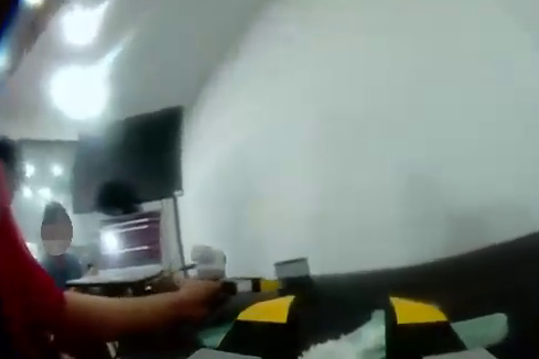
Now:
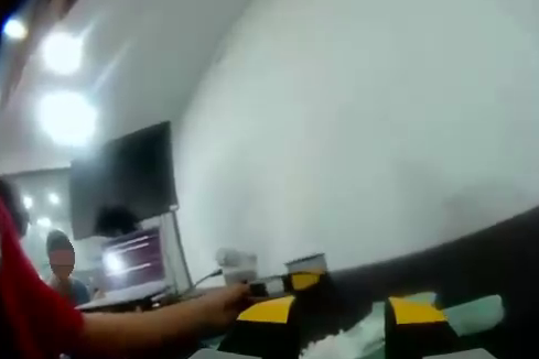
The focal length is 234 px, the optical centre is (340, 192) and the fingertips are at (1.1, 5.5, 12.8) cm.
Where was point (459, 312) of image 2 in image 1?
[464, 327]
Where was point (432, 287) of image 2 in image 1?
[434, 300]
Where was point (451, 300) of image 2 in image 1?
[456, 315]
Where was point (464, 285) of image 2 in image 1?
[467, 301]
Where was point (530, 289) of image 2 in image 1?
[534, 310]
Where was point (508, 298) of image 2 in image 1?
[513, 317]
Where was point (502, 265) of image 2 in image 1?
[505, 285]
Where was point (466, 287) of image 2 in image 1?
[470, 303]
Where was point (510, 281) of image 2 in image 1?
[515, 300]
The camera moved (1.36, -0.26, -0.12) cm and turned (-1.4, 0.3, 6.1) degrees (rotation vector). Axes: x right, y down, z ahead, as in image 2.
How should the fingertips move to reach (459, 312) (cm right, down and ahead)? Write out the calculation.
Match in image 1: (464, 327)
Lens distortion: too large to triangulate
Depth ≈ 14.1 cm
Right of the camera ≈ 8.9 cm
Down from the camera ≈ 8.9 cm
From the fingertips = (right, down, depth) − fingertips = (8.9, 8.9, 14.1) − (1.1, 5.5, 12.8) = (7.8, 3.4, 1.3) cm
If I closed now, would that point be between the fingertips? no
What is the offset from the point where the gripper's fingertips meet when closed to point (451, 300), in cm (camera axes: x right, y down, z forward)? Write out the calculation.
Match in image 1: (456, 315)
Lens distortion: large, but it has little effect on this depth
With the camera's turn undone = (456, 315) rotated by (1.4, -0.3, -6.1) degrees = (465, 295)
Disparity in x = 465 − 451 = 14 px
Pixels from centre = 465 − 340 = 125 px
Depth = (focal length × move right − pixels from centre × move ahead) ÷ disparity = (234 × 1.36 − 125 × (-0.12)) ÷ 14 = (318.24 − (-15)) ÷ 14 = 333.24 ÷ 14 = 23.8 cm
Right of the camera ≈ 13.4 cm
Down from the camera ≈ 13.0 cm
From the fingertips = (right, down, depth) − fingertips = (13.4, 13.0, 23.8) − (1.1, 5.5, 12.8) = (12.3, 7.5, 11.0) cm
If I closed now, would that point be between the fingertips? no
